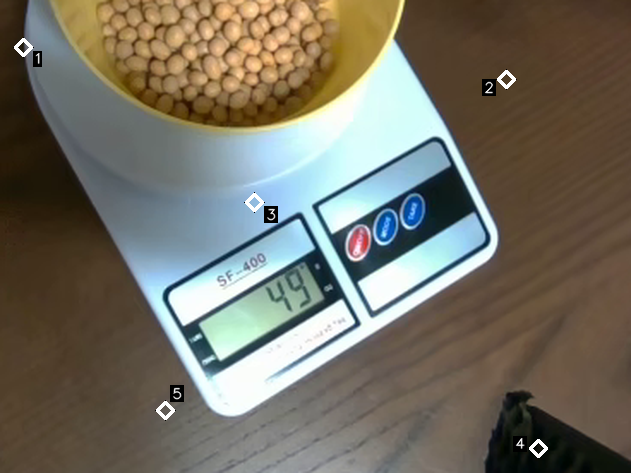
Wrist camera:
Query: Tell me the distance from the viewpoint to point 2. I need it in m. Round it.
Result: 0.30 m.
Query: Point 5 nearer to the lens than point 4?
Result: No.
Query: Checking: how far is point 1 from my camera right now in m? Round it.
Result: 0.24 m.
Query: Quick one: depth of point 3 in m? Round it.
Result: 0.23 m.
